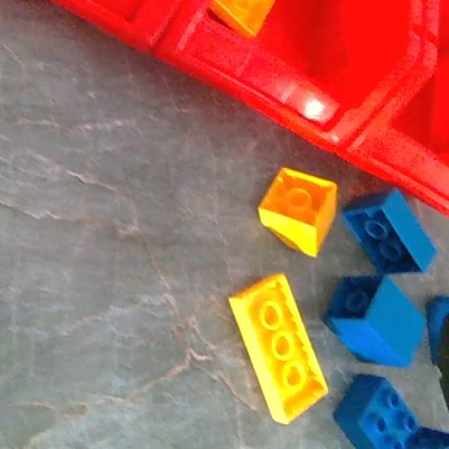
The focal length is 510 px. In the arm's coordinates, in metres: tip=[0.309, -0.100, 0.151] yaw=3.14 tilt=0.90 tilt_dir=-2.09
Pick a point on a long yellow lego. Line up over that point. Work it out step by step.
Long yellow lego: pixel (266, 311)
Spot straight below the gripper: (7, 324)
Gap right in the image ≈ 0.126 m
Gap up in the image ≈ 0.003 m
Image right, in the arm's axes = (cos(yaw), sin(yaw)) = (cos(3.14), sin(3.14)) = (-1.000, 0.002)
Image up, in the arm's axes = (-sin(yaw), cos(yaw)) = (-0.002, -1.000)
Move = gap right × image right + gap up × image up = 0.126 × (-1.000, 0.002) + 0.003 × (-0.002, -1.000) = (-0.126, -0.003) m
New position = tip + move = (0.309, -0.100) + (-0.126, -0.003) = (0.183, -0.103) m
Distance to move = √((-0.126)² + (-0.003)²) = 0.126 m
Already lined up (within 0.02 m)? 0.126 ≥ 0.02, so no
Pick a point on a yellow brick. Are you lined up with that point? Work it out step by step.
Yellow brick: pixel (297, 208)
Spot straight below the gripper: (7, 324)
Gap right in the image ≈ 0.141 m
Gap up in the image ≈ 0.055 m
Image right, in the arm's axes = (cos(yaw), sin(yaw)) = (cos(3.14), sin(3.14)) = (-1.000, 0.002)
Image up, in the arm's axes = (-sin(yaw), cos(yaw)) = (-0.002, -1.000)
Move = gap right × image right + gap up × image up = 0.141 × (-1.000, 0.002) + 0.055 × (-0.002, -1.000) = (-0.141, -0.055) m
New position = tip + move = (0.309, -0.100) + (-0.141, -0.055) = (0.168, -0.155) m
Distance to move = √((-0.141)² + (-0.055)²) = 0.151 m
Lined up (within 0.02 m)? 0.151 ≥ 0.02, so no
